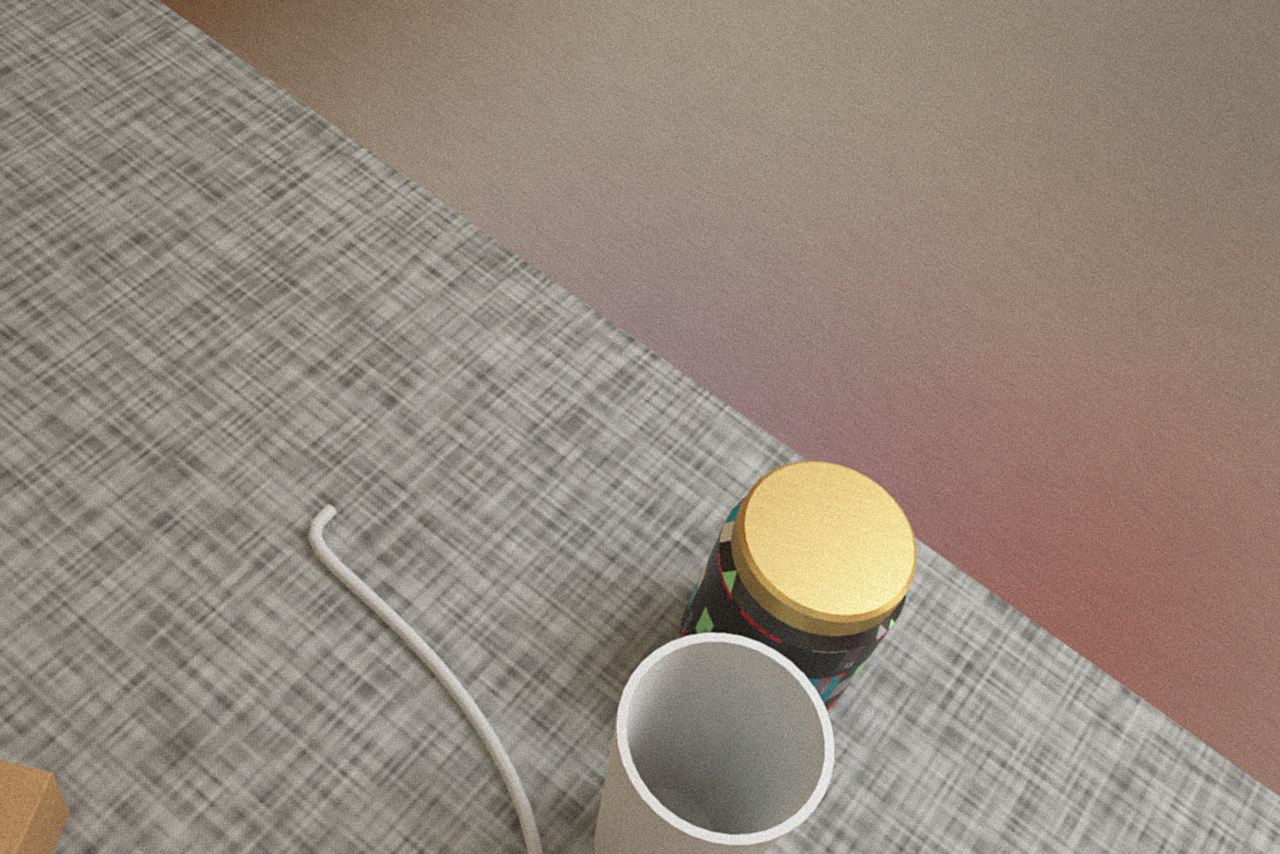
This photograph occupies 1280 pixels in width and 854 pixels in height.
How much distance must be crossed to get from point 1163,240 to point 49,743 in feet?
6.289

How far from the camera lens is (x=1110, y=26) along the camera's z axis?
2.385 meters

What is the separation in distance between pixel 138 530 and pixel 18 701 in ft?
0.268

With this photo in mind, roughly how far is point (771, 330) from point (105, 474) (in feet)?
4.405

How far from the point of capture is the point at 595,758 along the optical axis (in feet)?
1.806

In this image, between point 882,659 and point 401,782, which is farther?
point 882,659

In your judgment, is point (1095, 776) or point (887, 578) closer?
point (887, 578)

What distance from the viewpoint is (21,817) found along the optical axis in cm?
45.8

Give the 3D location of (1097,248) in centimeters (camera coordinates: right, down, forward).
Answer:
(67.3, -26.3, 206.4)

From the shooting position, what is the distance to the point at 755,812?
500 millimetres

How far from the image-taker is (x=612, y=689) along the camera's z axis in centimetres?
56.8

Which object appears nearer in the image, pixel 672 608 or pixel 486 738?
pixel 486 738

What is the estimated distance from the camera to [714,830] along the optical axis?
21.17 inches

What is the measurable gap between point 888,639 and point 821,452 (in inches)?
45.60

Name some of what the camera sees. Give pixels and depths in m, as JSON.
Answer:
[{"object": "cup", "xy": [713, 751], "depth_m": 0.516}]

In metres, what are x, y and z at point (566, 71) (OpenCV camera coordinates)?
(-0.108, -0.524, 2.068)

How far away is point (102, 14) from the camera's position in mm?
731

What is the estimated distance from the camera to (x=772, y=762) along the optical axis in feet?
1.602
